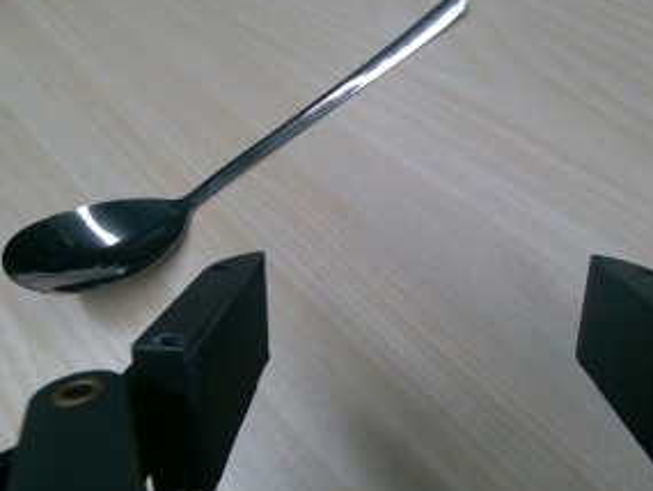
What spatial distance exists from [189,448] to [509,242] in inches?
4.35

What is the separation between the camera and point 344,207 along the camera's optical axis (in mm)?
161

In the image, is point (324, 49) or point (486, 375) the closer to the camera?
point (486, 375)

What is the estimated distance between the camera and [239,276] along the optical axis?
0.09 m

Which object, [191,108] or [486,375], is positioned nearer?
[486,375]

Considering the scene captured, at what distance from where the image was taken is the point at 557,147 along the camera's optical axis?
15.8 centimetres

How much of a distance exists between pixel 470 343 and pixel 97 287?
0.348 ft

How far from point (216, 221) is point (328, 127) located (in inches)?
2.01

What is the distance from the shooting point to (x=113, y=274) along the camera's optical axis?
0.15m

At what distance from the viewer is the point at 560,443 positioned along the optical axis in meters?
0.12

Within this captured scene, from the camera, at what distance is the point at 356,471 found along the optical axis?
12.5 centimetres

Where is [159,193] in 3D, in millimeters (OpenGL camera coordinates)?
(-56, 18, -176)

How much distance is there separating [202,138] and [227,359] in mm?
124

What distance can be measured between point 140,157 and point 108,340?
67mm

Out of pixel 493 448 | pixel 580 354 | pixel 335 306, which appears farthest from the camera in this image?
pixel 335 306

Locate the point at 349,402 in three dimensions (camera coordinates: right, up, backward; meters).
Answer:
(0.006, -0.042, -0.133)

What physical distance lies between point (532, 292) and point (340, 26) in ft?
0.43

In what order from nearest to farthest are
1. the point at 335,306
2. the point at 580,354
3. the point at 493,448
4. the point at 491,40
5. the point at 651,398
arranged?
the point at 651,398
the point at 580,354
the point at 493,448
the point at 335,306
the point at 491,40

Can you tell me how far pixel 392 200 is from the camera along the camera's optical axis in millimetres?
159

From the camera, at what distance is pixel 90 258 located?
148mm

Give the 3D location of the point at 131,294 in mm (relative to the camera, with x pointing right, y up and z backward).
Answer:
(-59, -15, -159)

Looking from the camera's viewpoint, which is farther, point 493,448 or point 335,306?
point 335,306

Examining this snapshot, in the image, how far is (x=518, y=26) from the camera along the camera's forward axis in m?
0.19
